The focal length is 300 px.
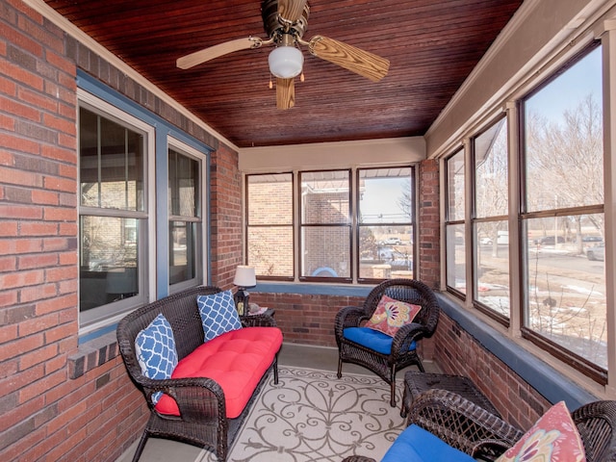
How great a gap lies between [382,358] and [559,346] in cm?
139

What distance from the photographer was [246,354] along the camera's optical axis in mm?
2215

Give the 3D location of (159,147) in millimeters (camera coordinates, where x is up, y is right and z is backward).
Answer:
(723, -1292, -2564)

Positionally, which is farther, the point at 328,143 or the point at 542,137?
the point at 328,143

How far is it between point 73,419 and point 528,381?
2.48m

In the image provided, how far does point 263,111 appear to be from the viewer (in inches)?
112

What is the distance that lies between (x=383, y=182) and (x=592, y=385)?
9.57 feet

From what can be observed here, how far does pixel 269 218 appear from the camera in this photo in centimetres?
421

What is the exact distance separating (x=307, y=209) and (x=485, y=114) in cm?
239

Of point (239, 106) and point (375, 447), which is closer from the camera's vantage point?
point (375, 447)

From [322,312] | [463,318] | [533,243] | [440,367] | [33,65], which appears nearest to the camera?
[33,65]

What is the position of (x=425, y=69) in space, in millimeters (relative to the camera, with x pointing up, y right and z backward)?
(1158, 847, -2119)

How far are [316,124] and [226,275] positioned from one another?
6.81ft

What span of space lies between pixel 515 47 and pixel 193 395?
8.59ft

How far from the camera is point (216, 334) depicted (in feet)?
8.55

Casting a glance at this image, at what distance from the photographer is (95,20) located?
5.30 ft

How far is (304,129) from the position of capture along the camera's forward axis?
11.2ft

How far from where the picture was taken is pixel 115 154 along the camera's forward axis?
2172mm

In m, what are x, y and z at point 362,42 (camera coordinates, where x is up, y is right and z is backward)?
(1.16, 0.33, -1.81)

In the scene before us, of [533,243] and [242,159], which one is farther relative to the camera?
[242,159]

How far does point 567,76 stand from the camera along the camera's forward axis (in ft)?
4.86

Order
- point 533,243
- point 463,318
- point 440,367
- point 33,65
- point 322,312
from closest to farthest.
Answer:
point 33,65
point 533,243
point 463,318
point 440,367
point 322,312

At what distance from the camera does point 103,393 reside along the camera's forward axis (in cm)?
185
